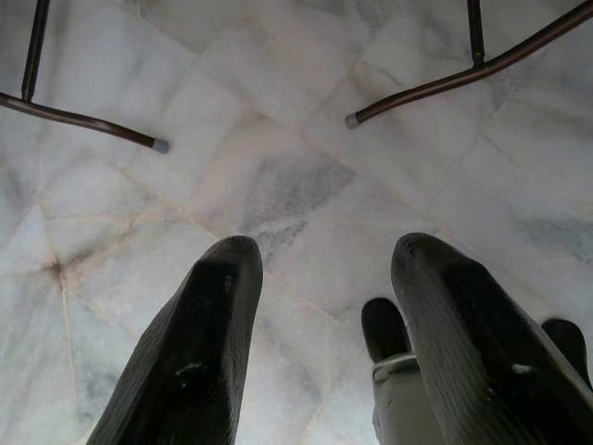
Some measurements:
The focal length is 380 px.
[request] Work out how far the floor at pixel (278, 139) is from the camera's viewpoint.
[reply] ~0.750 m
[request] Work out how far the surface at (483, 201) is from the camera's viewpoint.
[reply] ~0.697 m
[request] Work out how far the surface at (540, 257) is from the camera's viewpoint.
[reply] ~0.671 m
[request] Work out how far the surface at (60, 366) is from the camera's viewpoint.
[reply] ~0.701 m
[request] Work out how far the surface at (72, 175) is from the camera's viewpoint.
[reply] ~0.776 m
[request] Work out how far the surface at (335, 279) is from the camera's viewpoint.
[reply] ~0.685 m
